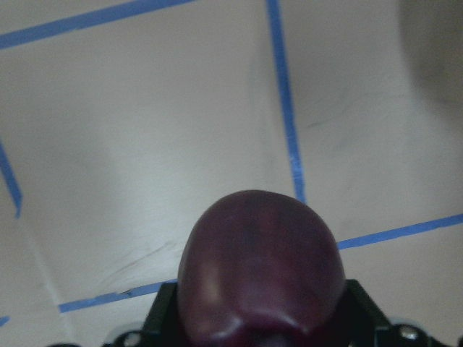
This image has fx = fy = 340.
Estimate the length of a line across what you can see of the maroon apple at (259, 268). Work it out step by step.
Actual size ≈ 6.1 cm
Edge pixels: (179, 268), (342, 268)
Size in the image = 342 - 179 = 163 px
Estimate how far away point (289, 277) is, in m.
0.108
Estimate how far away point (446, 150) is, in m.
0.299
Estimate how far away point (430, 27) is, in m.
0.268
